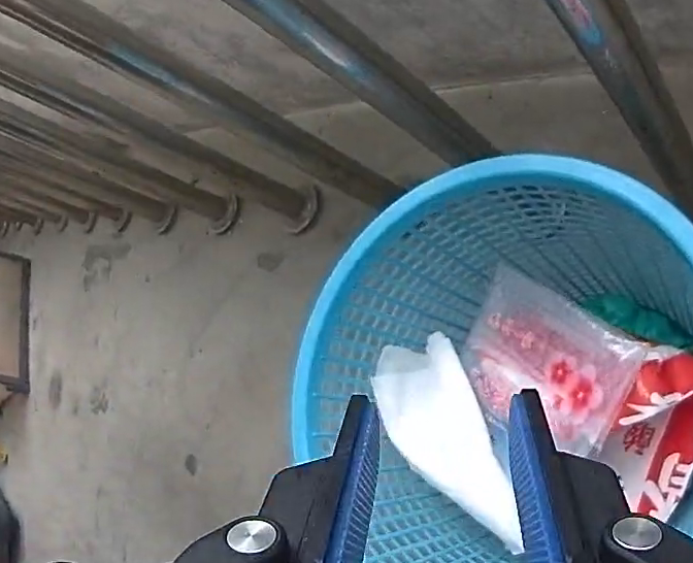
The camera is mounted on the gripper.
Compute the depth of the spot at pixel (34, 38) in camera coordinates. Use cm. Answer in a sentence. The spot at pixel (34, 38) is at a depth of 46.4 cm.
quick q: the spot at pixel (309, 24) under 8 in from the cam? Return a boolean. false
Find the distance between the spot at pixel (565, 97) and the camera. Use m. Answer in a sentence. The camera is separated from the spot at pixel (565, 97) by 0.547 m.
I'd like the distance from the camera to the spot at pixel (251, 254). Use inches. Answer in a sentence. The spot at pixel (251, 254) appears at a camera distance of 30.1 in.
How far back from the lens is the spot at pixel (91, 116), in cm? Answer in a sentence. The distance from the camera to the spot at pixel (91, 116) is 52.3 cm.
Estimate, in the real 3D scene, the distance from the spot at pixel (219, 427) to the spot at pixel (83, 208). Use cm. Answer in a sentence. The 3D distance between the spot at pixel (219, 427) and the spot at pixel (83, 208) comes to 61.0 cm.
